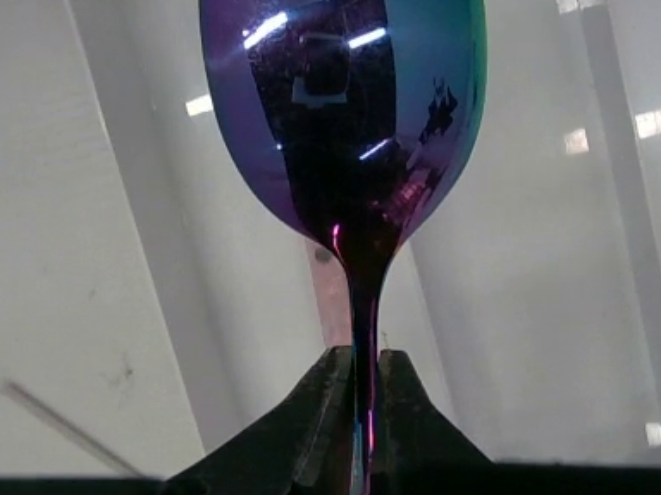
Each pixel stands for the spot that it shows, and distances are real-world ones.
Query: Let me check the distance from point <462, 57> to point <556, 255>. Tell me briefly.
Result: Estimated: 14.9 cm.
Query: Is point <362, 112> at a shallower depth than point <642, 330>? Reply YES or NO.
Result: YES
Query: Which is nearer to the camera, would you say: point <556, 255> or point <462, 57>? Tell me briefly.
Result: Looks like point <462, 57>.
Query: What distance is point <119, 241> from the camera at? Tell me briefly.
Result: About 26.9 cm.
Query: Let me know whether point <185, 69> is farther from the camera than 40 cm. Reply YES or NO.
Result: NO
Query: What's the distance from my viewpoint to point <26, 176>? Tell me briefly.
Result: That's 27.0 cm.
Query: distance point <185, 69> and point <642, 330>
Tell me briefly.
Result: approx 19.4 cm
